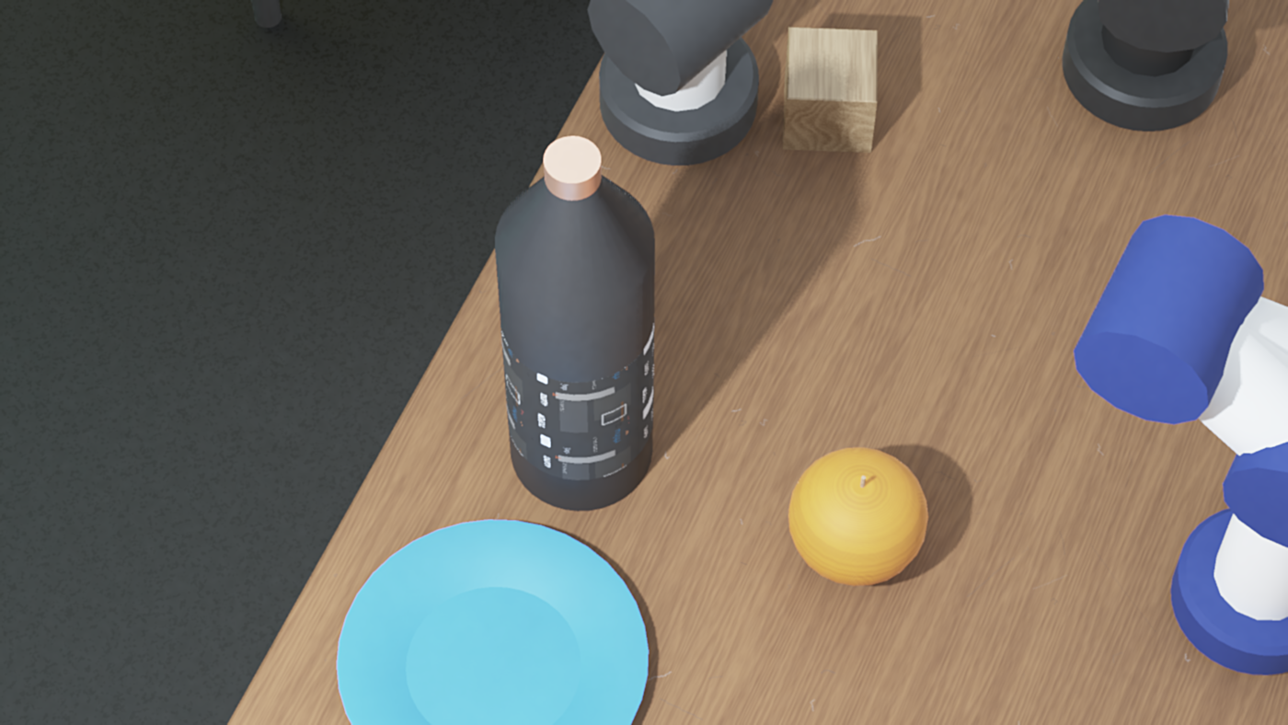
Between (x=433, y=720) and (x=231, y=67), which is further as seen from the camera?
(x=231, y=67)

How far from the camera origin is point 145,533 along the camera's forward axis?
2692 millimetres

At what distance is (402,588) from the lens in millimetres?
1716

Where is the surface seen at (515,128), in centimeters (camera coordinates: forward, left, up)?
(293.1, 13.1, 23.8)

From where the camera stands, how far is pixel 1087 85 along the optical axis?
1.887 m

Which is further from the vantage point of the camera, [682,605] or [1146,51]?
[1146,51]

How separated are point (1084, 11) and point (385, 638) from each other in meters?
0.630

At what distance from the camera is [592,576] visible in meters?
1.719

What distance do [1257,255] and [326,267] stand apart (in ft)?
3.998

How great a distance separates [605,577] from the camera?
5.634 ft

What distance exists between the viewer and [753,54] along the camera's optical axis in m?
1.895

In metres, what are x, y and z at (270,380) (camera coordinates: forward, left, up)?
(2.778, 0.360, -0.017)

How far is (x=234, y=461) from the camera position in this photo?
2.732m

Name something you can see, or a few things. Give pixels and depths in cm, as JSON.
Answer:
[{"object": "plate", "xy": [493, 634], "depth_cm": 170.9}]

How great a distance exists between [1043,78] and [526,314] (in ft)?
1.663

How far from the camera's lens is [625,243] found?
1551 mm

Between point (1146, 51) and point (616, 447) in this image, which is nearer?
point (616, 447)

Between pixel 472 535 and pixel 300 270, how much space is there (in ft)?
3.777
